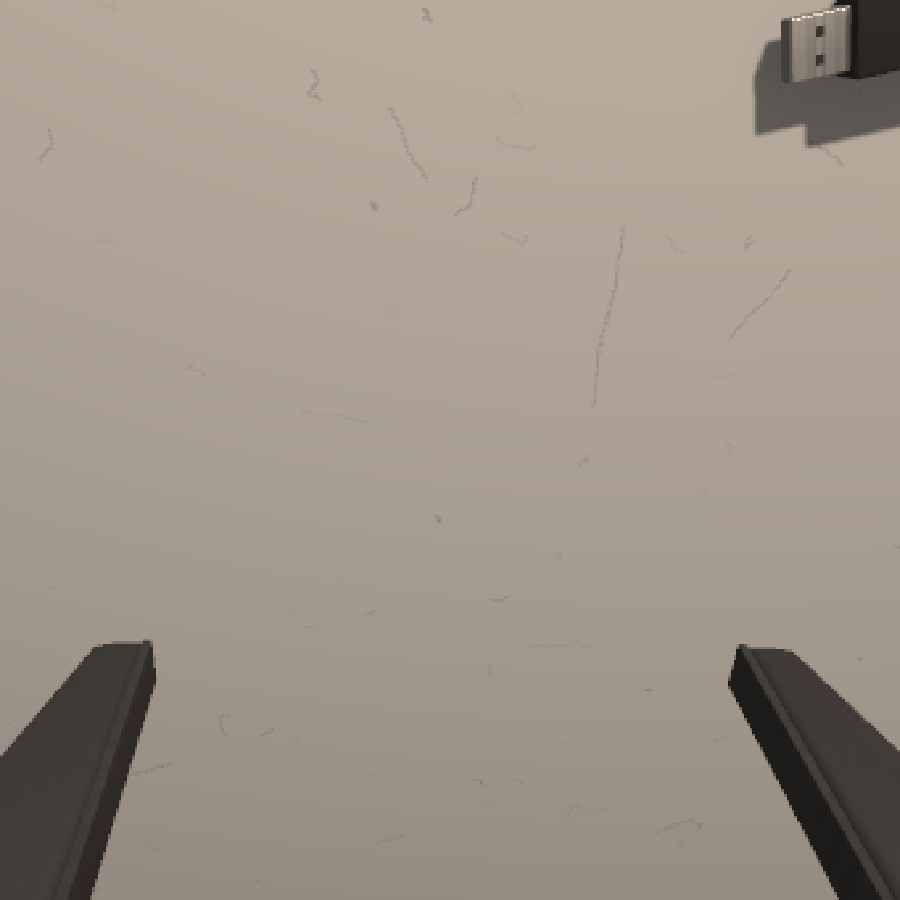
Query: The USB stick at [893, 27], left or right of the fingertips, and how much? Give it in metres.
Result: right 0.094 m
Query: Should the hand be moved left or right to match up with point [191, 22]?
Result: left
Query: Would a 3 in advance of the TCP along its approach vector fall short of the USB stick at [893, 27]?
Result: yes
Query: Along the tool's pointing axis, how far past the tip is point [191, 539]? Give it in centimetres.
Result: approx. 11.4 cm
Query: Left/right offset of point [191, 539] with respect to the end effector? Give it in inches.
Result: left 2.1 in
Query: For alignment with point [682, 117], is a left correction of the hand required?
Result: no
